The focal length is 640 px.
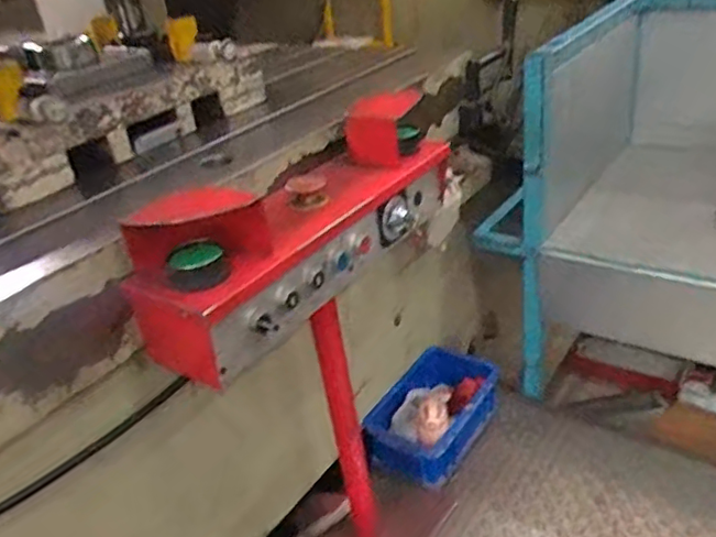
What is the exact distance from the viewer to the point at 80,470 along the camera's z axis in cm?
81.6

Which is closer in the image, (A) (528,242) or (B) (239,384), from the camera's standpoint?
(B) (239,384)

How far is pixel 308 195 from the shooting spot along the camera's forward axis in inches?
36.86

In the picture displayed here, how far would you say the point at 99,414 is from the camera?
2.748ft

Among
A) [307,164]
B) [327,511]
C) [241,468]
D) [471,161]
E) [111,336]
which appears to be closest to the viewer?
[111,336]

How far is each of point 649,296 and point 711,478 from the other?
39.4 centimetres

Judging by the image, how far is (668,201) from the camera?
1535 millimetres

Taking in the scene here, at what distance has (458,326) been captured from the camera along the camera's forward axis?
5.784 ft

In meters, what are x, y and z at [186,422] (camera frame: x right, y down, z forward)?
(-0.268, 0.239, 0.998)

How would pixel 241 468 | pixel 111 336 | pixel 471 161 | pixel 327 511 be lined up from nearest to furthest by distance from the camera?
pixel 111 336
pixel 241 468
pixel 327 511
pixel 471 161

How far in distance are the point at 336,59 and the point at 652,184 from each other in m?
0.814

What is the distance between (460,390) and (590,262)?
16.59 inches

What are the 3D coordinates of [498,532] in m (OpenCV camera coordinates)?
(0.281, 0.525, 1.275)

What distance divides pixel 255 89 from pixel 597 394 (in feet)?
3.788

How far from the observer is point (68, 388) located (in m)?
0.793

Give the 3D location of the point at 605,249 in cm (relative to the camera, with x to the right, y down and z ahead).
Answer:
(55.2, -4.3, 143.8)

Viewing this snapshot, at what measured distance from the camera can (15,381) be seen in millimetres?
732

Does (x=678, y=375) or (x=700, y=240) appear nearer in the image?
(x=700, y=240)

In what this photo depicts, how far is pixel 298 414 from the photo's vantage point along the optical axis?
3.901 ft

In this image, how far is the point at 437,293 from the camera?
63.99 inches

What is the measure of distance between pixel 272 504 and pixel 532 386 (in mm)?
731

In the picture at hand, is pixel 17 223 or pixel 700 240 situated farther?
pixel 700 240

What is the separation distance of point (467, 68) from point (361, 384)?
721mm
